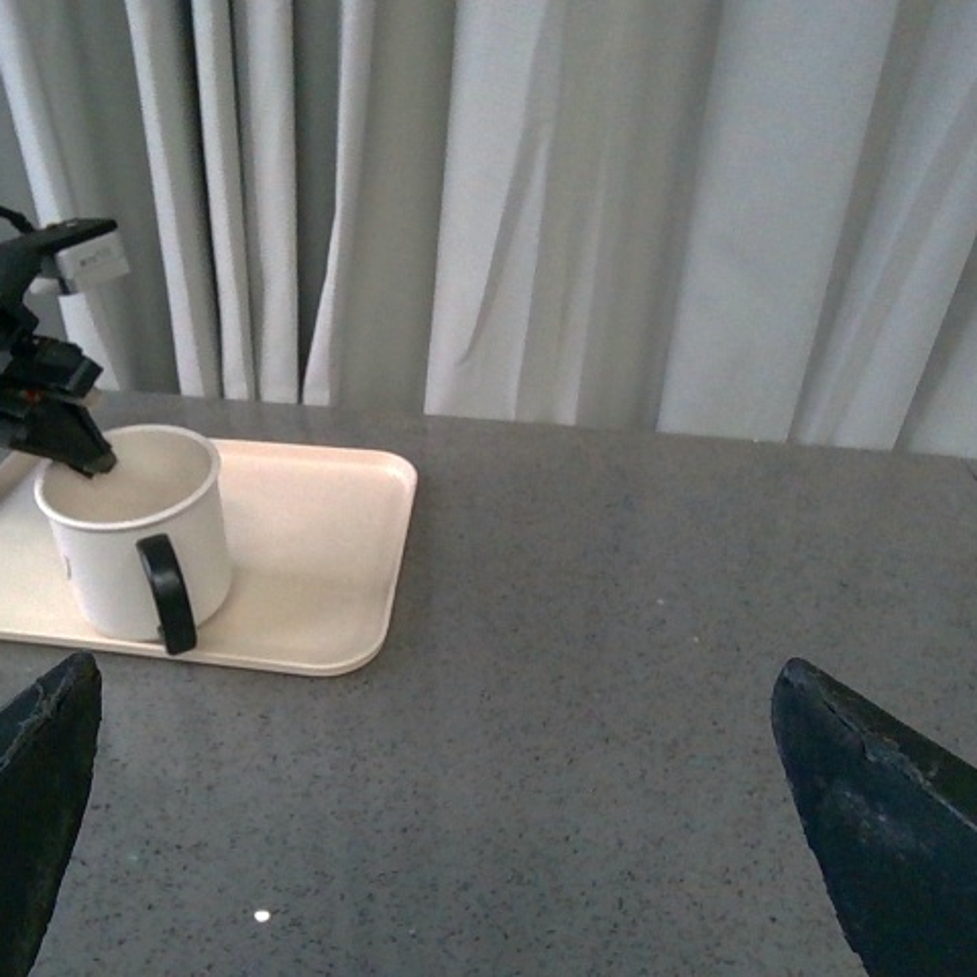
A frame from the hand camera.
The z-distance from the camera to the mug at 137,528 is 40.1 centimeters.
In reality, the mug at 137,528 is 8.5 centimeters wide.
